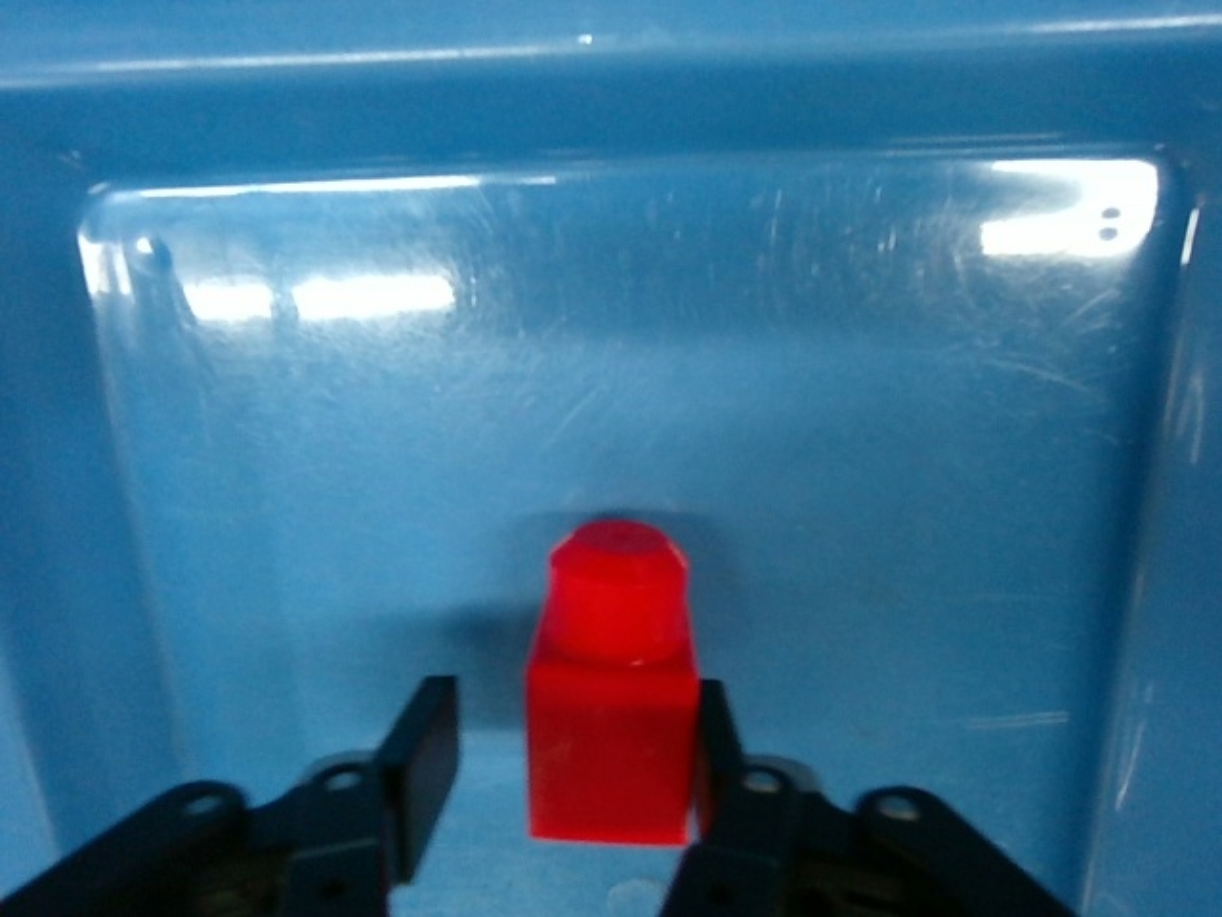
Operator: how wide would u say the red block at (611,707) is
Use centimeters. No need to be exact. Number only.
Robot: 3
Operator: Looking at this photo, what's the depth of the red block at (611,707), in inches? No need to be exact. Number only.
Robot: 5
